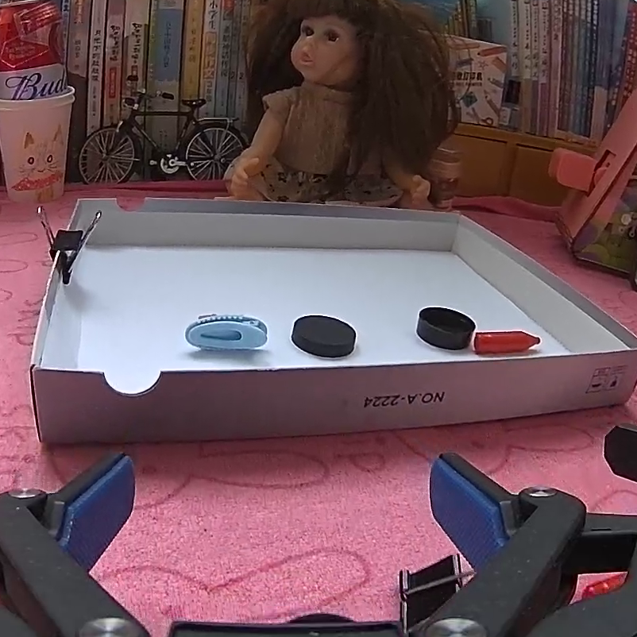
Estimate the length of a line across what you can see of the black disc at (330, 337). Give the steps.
Real size ≈ 3.3 cm
Edges: (292, 329), (355, 343)
Size in pixels = √((355 − 292)² + (343 − 329)²) = 65 px
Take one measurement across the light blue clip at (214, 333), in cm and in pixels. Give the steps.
Real size ≈ 4.0 cm
Edges: (185, 333), (267, 333)
Size in pixels = 267 − 185 = 82 px
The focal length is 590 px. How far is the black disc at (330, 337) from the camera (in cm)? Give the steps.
Distance from the camera = focal length × real size / size in pixels = 590 × 3.3 / 65 = 30.0 cm
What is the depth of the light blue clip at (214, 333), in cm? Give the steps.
Distance from the camera = focal length × real size / size in pixels = 590 × 4.0 / 82 = 28.8 cm
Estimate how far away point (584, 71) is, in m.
0.651
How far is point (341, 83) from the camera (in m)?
0.487
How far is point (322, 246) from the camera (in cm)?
44.7
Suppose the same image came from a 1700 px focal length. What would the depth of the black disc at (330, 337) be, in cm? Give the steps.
Distance from the camera = focal length × real size / size in pixels = 1700 × 3.3 / 65 = 86.3 cm
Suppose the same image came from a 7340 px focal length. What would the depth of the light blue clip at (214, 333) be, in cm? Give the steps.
Distance from the camera = focal length × real size / size in pixels = 7340 × 4.0 / 82 = 358.0 cm
